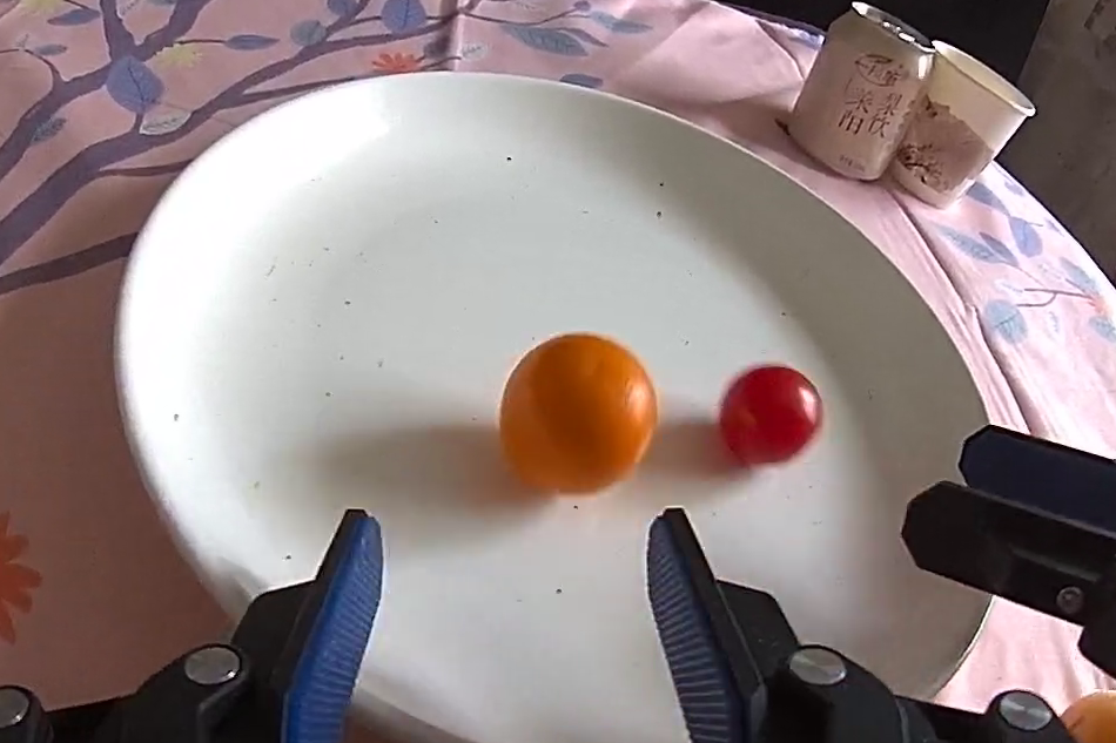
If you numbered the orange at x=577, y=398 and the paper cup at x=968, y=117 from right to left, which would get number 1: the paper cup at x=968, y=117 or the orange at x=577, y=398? the paper cup
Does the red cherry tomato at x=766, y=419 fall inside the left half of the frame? no
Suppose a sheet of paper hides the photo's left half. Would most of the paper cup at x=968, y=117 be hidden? no
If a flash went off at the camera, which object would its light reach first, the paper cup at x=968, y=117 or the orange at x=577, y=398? the orange
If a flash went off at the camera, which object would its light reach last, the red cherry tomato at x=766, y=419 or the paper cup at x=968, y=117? the paper cup
